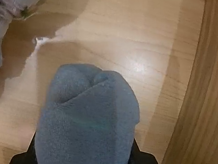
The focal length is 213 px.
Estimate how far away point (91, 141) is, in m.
0.09
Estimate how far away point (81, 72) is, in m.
0.10
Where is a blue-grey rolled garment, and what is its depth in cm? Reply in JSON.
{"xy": [84, 129], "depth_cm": 8.7}
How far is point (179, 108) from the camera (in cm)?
19.7
